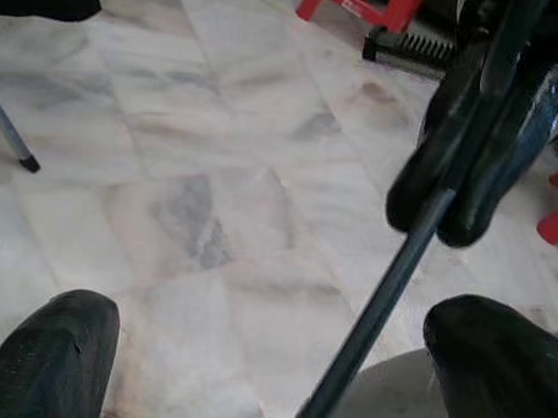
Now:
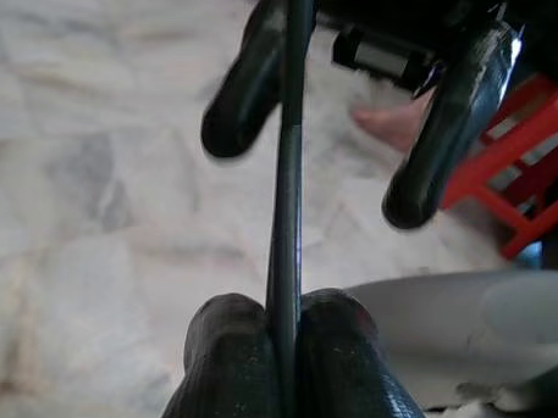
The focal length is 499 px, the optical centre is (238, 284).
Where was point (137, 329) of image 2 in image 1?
[232, 364]
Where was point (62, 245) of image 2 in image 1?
[164, 282]
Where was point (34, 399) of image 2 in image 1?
out of view
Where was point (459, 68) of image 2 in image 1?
moved
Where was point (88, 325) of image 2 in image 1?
[186, 359]
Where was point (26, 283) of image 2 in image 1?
[131, 317]
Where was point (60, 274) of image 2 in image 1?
[162, 310]
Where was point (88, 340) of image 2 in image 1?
[186, 374]
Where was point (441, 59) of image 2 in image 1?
moved
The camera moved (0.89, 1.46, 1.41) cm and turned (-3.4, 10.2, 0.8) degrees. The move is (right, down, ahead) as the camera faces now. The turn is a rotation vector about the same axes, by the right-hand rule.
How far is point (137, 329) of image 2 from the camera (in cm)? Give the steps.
Same point in image 1: (232, 364)
Lens distortion: small
With the camera's turn undone = (232, 364) rotated by (3.4, -10.2, -0.8) degrees = (143, 336)
Shift in y = 336 - 329 = 7 px, too small to triangulate
Depth ≈ 89.9 cm
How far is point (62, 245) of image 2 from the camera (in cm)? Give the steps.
Same point in image 1: (164, 282)
Lens distortion: small
With the camera's turn undone = (164, 282) rotated by (3.4, -10.2, -0.8) degrees = (69, 253)
Shift in y = 253 - 245 = 8 px, too small to triangulate
Depth ≈ 91.3 cm
